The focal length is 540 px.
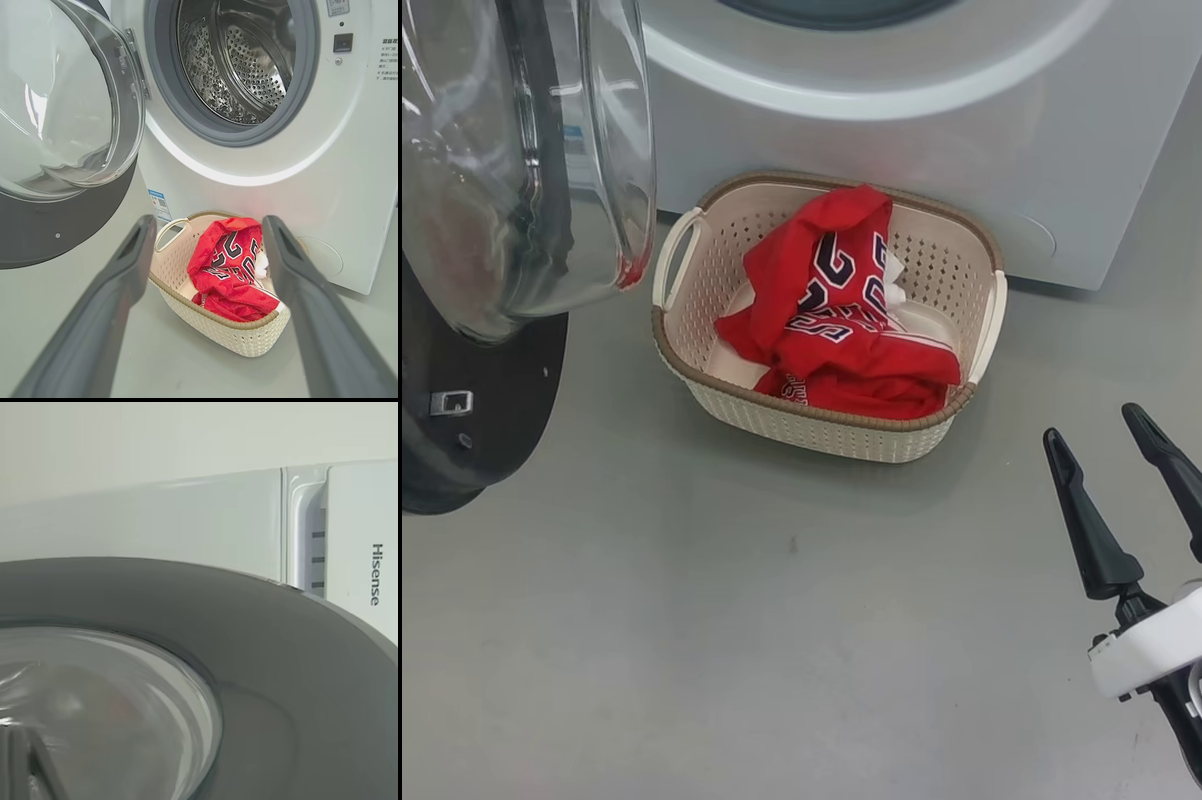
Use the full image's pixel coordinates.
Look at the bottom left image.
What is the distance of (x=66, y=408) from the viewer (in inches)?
37.99

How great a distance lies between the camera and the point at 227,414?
0.99m

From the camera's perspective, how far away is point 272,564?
1.576 ft

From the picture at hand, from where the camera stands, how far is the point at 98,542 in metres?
0.46

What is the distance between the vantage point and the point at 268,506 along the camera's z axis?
0.48 metres

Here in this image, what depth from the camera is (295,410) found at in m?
1.01

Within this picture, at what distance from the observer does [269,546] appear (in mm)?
480
